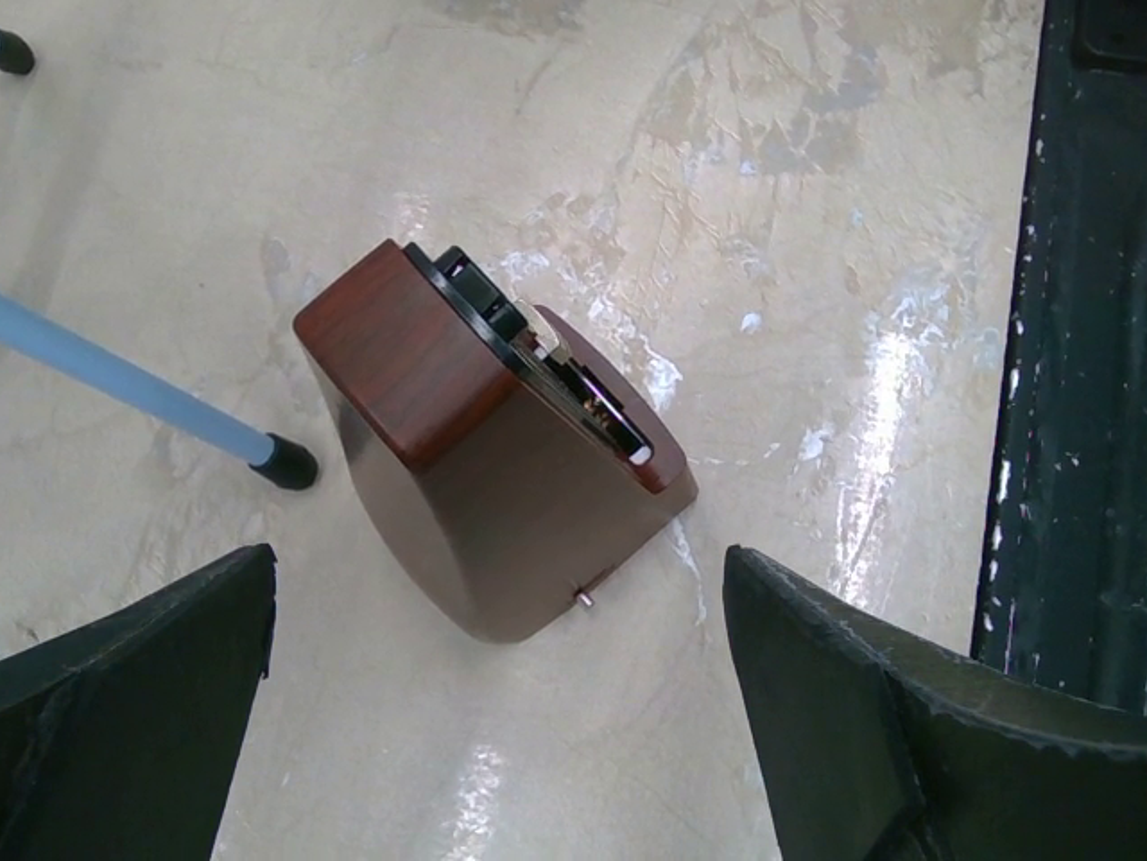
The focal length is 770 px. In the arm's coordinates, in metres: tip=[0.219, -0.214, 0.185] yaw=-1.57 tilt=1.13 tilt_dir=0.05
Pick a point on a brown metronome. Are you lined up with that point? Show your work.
Brown metronome: pixel (522, 476)
Going straight down, the gripper lands at: (551, 608)
Offset right in the picture ≈ 0.004 m
Offset up in the picture ≈ 0.019 m
Picture right, in the arm's axes = (cos(yaw), sin(yaw)) = (cos(-1.57), sin(-1.57)) = (0.001, -1.000)
Picture up, in the arm's axes = (-sin(yaw), cos(yaw)) = (1.000, 0.001)
Move = offset right · picture right + offset up · picture up = 0.004 · (0.001, -1.000) + 0.019 · (1.000, 0.001) = (0.019, -0.004) m
Goal = tip + move = (0.219, -0.214) + (0.019, -0.004) = (0.238, -0.218) m
Distance to move = √(0.019² + (-0.004)²) = 0.019 m
Lined up (within 0.02 m)? 0.019 < 0.02, so yes
